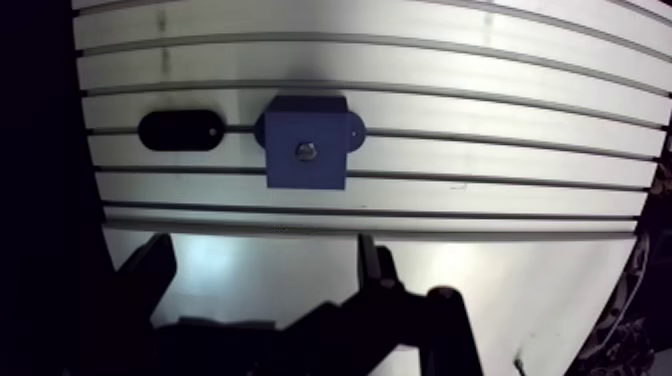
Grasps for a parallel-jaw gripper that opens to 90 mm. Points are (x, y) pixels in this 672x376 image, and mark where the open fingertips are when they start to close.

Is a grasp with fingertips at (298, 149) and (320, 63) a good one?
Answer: No

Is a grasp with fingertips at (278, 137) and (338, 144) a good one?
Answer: No

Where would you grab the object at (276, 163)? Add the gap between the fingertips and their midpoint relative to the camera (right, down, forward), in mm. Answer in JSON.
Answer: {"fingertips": [[262, 140], [354, 142]], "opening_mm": 90, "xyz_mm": [-23, -56, 371]}

